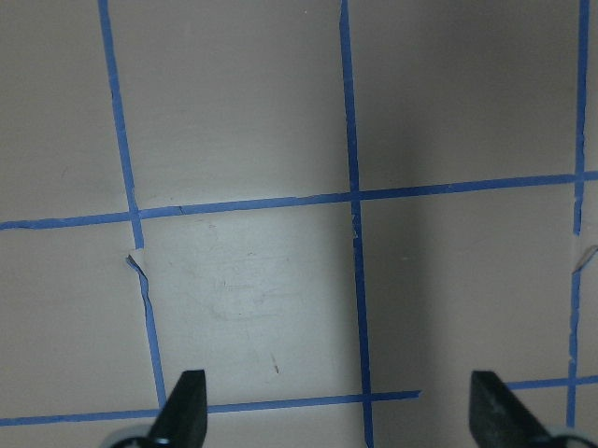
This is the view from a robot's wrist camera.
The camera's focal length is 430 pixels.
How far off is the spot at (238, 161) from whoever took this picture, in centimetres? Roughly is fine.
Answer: 47
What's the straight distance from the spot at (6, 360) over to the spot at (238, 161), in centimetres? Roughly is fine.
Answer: 37
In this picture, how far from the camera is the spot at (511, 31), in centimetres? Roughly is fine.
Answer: 44
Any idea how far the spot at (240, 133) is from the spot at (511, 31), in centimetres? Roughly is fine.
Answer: 30
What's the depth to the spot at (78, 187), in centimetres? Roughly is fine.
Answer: 47
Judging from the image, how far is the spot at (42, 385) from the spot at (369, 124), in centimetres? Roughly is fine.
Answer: 49
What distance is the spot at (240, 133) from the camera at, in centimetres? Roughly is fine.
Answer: 46
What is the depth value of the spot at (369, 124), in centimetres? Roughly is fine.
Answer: 46
